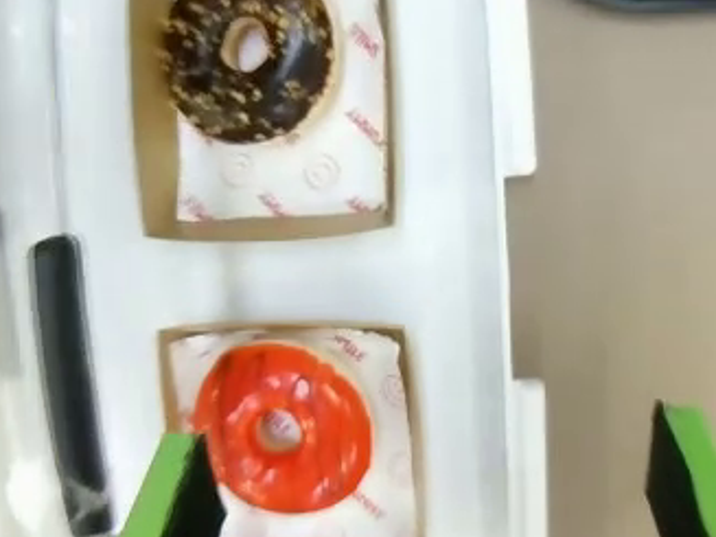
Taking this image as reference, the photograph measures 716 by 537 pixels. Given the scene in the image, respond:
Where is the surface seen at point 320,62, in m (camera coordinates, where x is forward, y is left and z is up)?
(0.358, 0.017, 0.095)

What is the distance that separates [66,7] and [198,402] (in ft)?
0.76

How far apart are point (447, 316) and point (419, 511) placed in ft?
0.36

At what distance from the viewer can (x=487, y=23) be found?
1.202 feet

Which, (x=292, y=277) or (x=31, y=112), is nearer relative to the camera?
(x=31, y=112)

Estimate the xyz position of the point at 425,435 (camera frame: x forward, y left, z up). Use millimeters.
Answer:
(414, -36, -88)

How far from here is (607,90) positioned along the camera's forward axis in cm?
37.0

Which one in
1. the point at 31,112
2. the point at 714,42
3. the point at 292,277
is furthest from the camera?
the point at 292,277

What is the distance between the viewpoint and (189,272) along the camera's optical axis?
1.382 ft

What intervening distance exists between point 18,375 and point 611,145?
28.6 centimetres

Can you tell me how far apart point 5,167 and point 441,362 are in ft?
0.79

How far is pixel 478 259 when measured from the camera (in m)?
0.39

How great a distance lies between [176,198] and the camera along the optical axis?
40.9cm

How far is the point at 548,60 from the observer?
0.37 metres

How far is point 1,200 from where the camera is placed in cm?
24.2

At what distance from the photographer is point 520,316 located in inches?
15.72

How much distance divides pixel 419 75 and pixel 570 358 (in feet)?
0.53

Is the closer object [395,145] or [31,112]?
[31,112]

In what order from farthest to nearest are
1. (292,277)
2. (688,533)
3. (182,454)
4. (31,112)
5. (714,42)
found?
1. (292,277)
2. (714,42)
3. (31,112)
4. (182,454)
5. (688,533)

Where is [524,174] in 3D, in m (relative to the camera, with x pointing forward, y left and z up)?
(0.365, -0.078, 0.044)

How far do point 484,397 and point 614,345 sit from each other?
71 millimetres

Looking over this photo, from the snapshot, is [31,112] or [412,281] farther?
[412,281]

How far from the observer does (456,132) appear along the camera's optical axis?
383 mm
